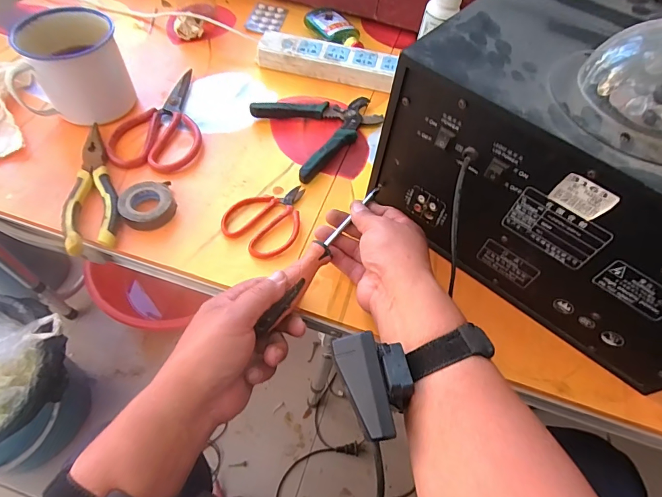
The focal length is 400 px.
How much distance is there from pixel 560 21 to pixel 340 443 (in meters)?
0.77

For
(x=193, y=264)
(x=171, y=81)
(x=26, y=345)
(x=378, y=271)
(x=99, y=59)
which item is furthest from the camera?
(x=26, y=345)

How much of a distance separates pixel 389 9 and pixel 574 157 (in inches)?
19.39

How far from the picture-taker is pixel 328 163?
0.50 metres

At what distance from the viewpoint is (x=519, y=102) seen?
0.29 m

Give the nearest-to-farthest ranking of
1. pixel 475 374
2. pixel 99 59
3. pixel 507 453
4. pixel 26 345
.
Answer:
pixel 507 453 → pixel 475 374 → pixel 99 59 → pixel 26 345

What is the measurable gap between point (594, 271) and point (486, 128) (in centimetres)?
15.0

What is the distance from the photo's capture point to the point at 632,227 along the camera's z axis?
0.929 ft

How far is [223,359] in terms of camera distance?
0.29 meters

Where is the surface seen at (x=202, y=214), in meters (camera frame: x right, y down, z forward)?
(-0.144, -0.038, 0.448)

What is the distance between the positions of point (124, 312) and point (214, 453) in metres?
0.36

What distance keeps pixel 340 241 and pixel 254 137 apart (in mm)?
208

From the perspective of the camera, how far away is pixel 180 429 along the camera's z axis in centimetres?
28.4

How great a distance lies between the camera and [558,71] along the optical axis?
316 millimetres

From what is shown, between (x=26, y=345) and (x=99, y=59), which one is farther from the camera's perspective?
(x=26, y=345)

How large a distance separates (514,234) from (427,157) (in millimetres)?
105

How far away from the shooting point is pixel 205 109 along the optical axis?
53.9cm

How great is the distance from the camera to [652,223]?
0.27 metres

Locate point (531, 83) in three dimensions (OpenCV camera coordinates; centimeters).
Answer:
(15.7, -12.8, 30.7)

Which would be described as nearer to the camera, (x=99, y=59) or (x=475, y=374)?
(x=475, y=374)

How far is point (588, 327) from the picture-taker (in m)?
0.37

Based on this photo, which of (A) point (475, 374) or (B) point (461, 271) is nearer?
(A) point (475, 374)

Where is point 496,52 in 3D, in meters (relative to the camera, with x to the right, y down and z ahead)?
(0.137, -0.161, 0.325)
